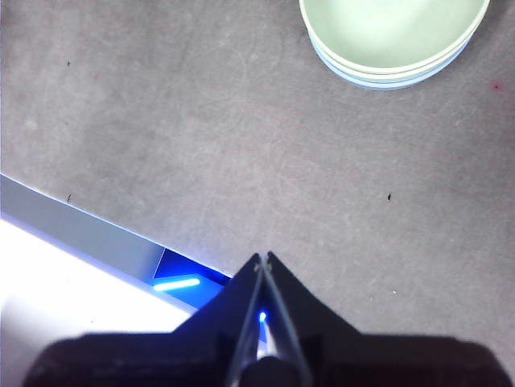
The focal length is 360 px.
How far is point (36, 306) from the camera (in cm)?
41.4
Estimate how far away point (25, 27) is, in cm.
44.8
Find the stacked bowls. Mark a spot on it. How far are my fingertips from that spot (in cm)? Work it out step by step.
Where the fingertips would meet: at (263, 262), depth ~ 13.4 cm
Stacked bowls: at (393, 36), depth ~ 34.3 cm
Ahead = object depth - fingertip depth = 34.3 - 13.4 = 20.9 cm
Right of the fingertips ~ 12.2 cm
Down from the fingertips ~ -17.2 cm
Total distance = sqrt(ahead**2 + right**2 + down**2) = sqrt(20.9**2 + 12.2**2 + (-17.2)**2) = 29.7 cm
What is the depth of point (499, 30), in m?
0.325
